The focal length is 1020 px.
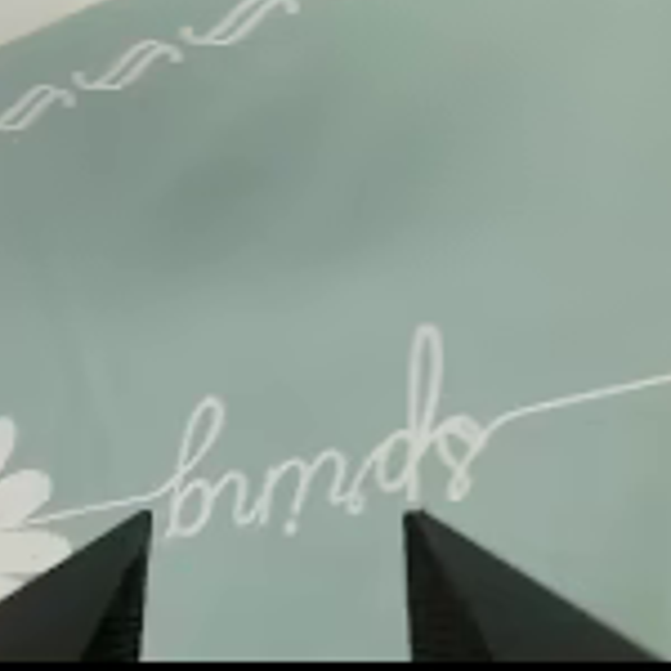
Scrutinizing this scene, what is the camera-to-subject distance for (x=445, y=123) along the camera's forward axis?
0.26 metres

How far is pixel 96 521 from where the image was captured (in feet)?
1.00

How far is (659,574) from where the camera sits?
0.26m

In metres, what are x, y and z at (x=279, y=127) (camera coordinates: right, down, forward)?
(-0.015, -0.055, 0.273)

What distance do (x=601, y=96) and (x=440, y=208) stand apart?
1.81 inches

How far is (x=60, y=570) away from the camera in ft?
0.52

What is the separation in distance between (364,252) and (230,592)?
10.6cm

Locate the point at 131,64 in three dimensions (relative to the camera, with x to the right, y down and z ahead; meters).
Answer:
(-0.057, -0.076, 0.284)

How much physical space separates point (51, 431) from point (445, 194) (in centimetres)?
13.9

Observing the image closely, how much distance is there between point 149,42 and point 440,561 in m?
0.18

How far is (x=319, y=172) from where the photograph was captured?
27.1 centimetres

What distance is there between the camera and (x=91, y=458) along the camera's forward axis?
30.3cm

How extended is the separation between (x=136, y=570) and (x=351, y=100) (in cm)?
14.3

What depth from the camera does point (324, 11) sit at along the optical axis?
26.5 cm

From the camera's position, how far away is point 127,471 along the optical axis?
300 millimetres

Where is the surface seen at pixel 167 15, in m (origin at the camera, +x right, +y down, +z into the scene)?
(-0.046, -0.088, 0.279)

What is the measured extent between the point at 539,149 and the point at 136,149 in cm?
11.1

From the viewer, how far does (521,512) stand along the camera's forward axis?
26.5 cm

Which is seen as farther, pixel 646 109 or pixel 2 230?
pixel 2 230

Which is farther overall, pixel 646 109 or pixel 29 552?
pixel 29 552
